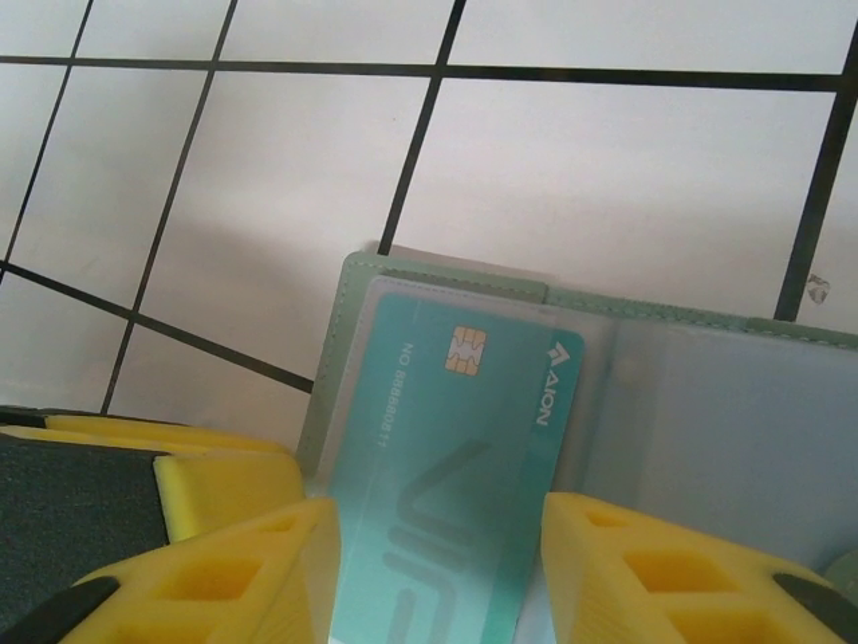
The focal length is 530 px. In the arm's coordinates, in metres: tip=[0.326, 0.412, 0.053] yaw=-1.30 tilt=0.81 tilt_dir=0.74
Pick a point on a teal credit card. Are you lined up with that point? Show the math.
Teal credit card: at (460, 399)
Going straight down, the gripper lands at: (497, 506)
Gap right in the image: about -0.008 m
Gap up in the image: about 0.024 m
Image right, in the arm's axes = (cos(yaw), sin(yaw)) = (cos(-1.30), sin(-1.30)) = (0.267, -0.964)
Image up, in the arm's axes = (-sin(yaw), cos(yaw)) = (0.964, 0.267)
Move = gap right * image right + gap up * image up = -0.008 * (0.267, -0.964) + 0.024 * (0.964, 0.267) = (0.021, 0.014) m
Target = tip + move = (0.326, 0.412) + (0.021, 0.014) = (0.347, 0.426) m
Length of the move = sqrt(0.021^2 + 0.014^2) = 0.025 m
Lined up (within 0.02 m)? 0.025 >= 0.02, so no
